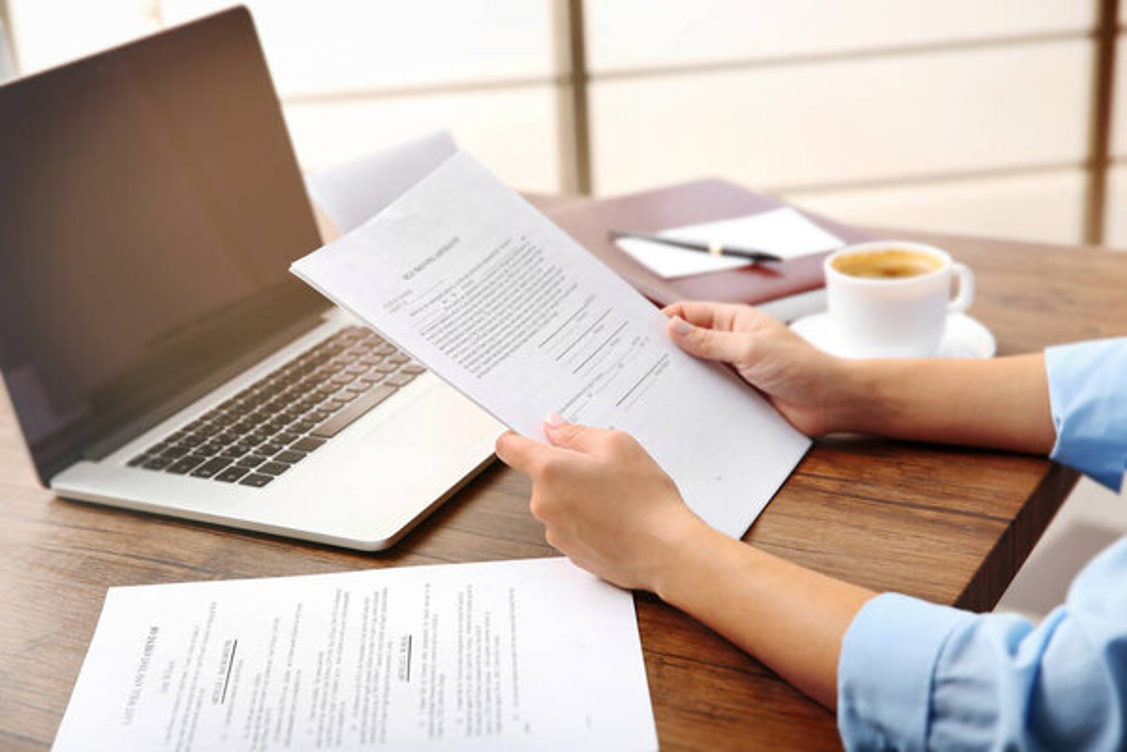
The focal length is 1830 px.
distance the document held in hand at (551, 335) to the notebook cover at (682, 215)	351 mm
the white coffee cup observed depth	1192 mm
lens-to-notebook cover distance	1414 mm
